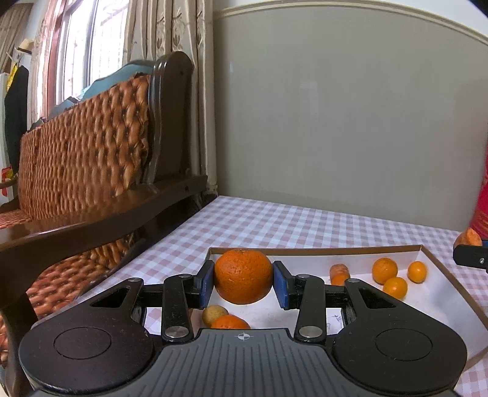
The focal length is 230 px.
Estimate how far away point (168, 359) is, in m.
0.048
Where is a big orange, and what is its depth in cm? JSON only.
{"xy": [243, 273], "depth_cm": 12.7}
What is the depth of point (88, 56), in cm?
84.9
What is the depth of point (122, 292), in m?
0.082
